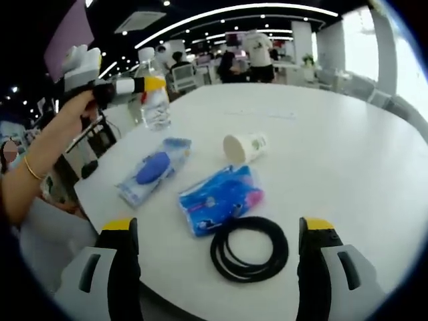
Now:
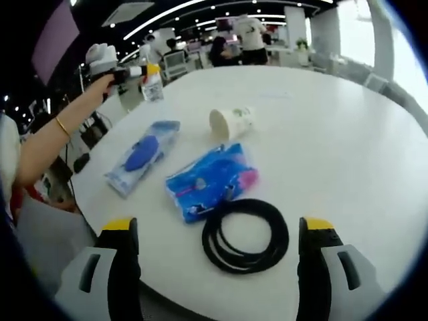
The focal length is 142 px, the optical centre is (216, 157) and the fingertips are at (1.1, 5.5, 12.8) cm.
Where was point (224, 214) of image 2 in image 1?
[231, 230]
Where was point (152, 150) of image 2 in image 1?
[163, 166]
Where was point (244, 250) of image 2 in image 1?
[248, 261]
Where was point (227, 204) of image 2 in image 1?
[234, 221]
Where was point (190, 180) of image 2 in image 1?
[202, 198]
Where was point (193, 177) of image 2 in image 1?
[204, 195]
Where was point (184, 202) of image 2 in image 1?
[195, 218]
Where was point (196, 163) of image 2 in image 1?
[206, 182]
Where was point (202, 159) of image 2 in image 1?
[212, 178]
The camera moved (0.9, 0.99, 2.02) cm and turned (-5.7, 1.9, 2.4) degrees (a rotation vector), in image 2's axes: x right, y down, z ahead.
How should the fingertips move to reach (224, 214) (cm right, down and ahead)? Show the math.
In image 1: (231, 230)
Lens distortion: small
Without the rotation = (231, 230) rotated by (5.7, -1.9, -2.4) degrees = (228, 212)
Shift in x = 228 - 224 = 4 px, too small to triangulate
Estimated depth ≈ 17.7 cm
Right of the camera ≈ 1.0 cm
Down from the camera ≈ 7.4 cm
From the fingertips = (right, down, depth) - fingertips = (1.0, 7.4, 17.7) - (1.1, 5.5, 12.8) = (-0.1, 1.9, 4.9) cm
Would closing now pinch that exact spot? no
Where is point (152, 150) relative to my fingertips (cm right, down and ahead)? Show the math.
In image 1: (163, 166)
Lens distortion: small
Without the rotation = (163, 166) rotated by (5.7, -1.9, -2.4) degrees = (158, 154)
Shift in x = 158 - 152 = 6 px, too small to triangulate
Estimated depth ≈ 29.9 cm
Right of the camera ≈ -14.5 cm
Down from the camera ≈ -1.8 cm
From the fingertips = (right, down, depth) - fingertips = (-14.5, -1.8, 29.9) - (1.1, 5.5, 12.8) = (-15.6, -7.3, 17.1) cm
Would closing now pinch that exact spot? no
